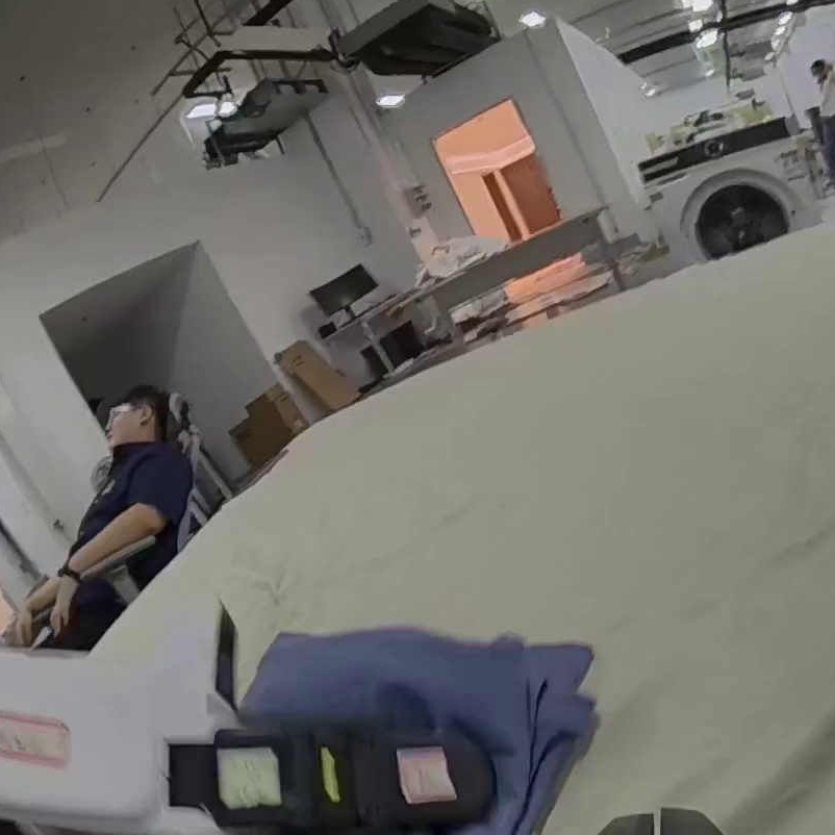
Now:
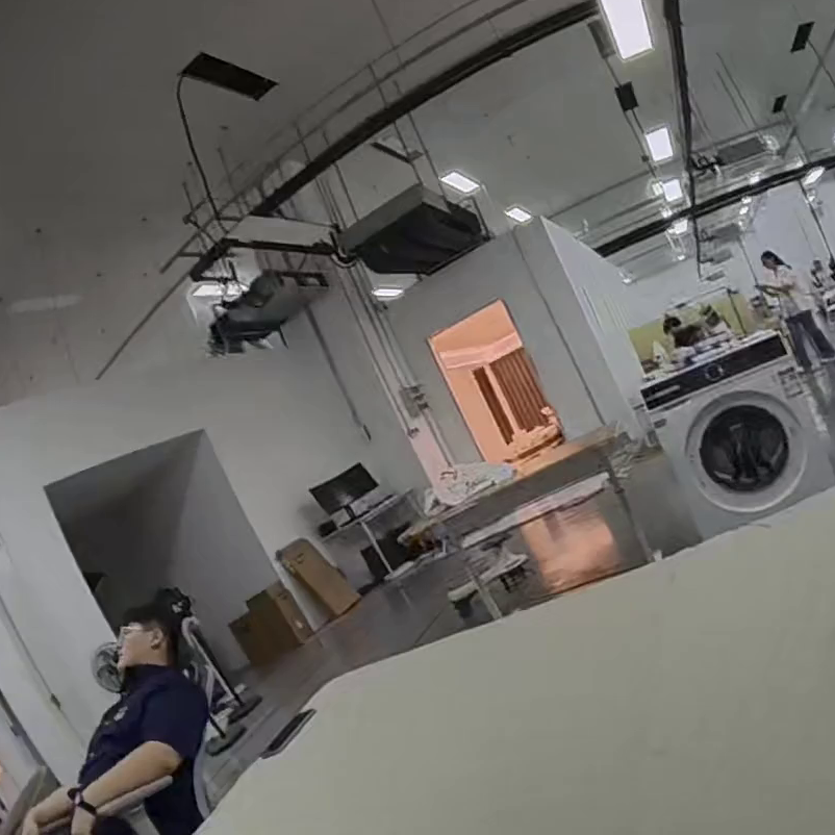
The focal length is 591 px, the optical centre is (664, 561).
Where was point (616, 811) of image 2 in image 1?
[529, 447]
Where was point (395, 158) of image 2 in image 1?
out of view
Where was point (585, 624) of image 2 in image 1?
[553, 342]
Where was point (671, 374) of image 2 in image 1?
[670, 149]
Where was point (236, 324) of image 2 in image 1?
[232, 136]
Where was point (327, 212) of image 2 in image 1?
[326, 18]
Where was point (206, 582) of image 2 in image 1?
[205, 390]
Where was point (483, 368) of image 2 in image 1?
[493, 173]
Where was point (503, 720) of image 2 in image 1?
[450, 412]
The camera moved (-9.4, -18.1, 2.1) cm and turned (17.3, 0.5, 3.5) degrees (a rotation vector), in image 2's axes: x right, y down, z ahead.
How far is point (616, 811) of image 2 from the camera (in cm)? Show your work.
Same point in image 1: (529, 447)
Lens distortion: too large to triangulate
Estimated depth ≈ 56.1 cm
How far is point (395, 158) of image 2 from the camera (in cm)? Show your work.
Same point in image 1: out of view, so can't triangulate
Estimated depth ≈ 655.6 cm
